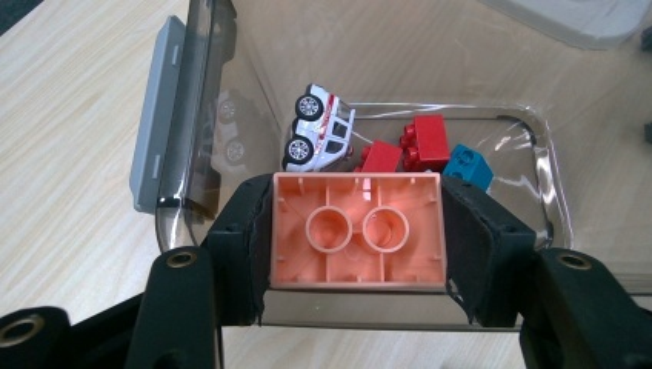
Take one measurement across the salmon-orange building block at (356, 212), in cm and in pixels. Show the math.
Real size ≈ 3.1 cm
Edges: (356, 172), (356, 288)
Apparent size = 288 - 172 = 116 px
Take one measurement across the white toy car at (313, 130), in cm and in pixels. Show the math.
Real size ≈ 3.7 cm
Edges: (293, 125), (349, 139)
Apparent size = √((349 - 293)² + (139 - 125)²) = 58 px
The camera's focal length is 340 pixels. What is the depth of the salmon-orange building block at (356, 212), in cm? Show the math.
Distance = focal length × real size / apparent size = 340 × 3.1 / 116 = 9.1 cm
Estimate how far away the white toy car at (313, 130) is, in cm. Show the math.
Distance = focal length × real size / apparent size = 340 × 3.7 / 58 = 21.7 cm
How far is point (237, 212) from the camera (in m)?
0.080
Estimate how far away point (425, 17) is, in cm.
28.3
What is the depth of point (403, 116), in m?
0.254
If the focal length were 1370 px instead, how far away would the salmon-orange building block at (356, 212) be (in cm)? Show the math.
Distance = focal length × real size / apparent size = 1370 × 3.1 / 116 = 36.6 cm
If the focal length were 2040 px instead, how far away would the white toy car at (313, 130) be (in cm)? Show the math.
Distance = focal length × real size / apparent size = 2040 × 3.7 / 58 = 130.1 cm
